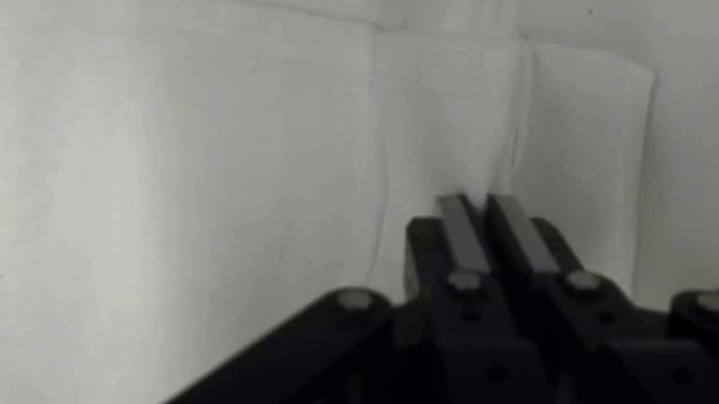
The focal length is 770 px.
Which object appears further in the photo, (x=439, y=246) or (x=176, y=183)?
(x=176, y=183)

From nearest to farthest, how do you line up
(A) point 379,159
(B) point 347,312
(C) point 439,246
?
(B) point 347,312, (C) point 439,246, (A) point 379,159

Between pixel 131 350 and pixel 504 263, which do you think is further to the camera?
pixel 131 350

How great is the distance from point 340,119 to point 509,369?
0.611ft

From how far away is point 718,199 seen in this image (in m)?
0.303

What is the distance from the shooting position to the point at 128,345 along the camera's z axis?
0.925 ft

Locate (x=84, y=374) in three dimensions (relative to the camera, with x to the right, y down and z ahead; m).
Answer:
(-0.101, 0.063, 0.283)

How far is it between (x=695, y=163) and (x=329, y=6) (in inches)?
6.07

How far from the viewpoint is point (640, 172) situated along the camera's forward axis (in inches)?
11.70

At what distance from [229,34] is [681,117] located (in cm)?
17.7

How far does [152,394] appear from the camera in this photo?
0.282 m

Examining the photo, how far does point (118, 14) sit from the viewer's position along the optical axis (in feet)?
0.903

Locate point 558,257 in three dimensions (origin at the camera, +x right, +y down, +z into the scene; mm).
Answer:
(37, 10, 146)

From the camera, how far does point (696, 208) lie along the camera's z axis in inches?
11.91

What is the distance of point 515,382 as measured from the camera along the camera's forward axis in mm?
98

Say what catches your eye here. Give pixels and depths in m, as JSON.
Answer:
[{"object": "white towel", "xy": [262, 119], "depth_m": 0.278}]

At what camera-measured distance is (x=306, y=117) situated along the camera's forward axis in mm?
278

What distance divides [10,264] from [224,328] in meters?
0.082
